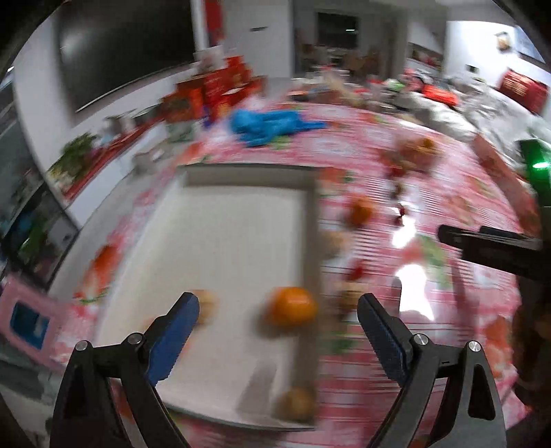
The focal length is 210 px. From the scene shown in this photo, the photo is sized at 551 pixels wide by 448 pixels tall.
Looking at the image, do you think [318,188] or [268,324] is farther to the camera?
[318,188]

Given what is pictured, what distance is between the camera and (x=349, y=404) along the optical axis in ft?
0.42

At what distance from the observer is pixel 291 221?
0.834 ft

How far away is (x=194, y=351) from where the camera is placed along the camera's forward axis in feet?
0.52

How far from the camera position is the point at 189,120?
1.54m

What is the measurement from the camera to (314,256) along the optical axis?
0.22 meters

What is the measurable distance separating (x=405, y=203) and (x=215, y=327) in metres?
0.30

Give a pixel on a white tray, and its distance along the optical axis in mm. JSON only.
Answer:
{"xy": [238, 241], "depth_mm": 237}

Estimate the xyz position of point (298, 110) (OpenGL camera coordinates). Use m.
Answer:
(0.060, 0.365, -0.542)

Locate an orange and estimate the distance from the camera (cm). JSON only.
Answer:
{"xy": [293, 306], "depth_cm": 15.9}

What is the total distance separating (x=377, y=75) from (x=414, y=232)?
17.131ft

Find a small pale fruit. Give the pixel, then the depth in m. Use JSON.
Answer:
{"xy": [206, 304], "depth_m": 0.187}

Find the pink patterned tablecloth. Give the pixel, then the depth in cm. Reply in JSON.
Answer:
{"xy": [395, 145], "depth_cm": 35.3}

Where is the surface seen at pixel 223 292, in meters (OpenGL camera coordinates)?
(-0.052, -0.055, -0.197)

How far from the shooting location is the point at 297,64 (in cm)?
369.1

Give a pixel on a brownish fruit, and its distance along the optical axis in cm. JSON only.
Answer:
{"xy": [295, 403], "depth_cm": 11.9}

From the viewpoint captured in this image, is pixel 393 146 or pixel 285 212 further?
pixel 393 146

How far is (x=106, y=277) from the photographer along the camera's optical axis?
7.42 inches

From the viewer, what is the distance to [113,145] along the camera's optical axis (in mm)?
1157

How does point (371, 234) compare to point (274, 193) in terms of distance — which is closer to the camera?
point (371, 234)

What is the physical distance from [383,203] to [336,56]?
16.914ft

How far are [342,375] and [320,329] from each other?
4.7 centimetres
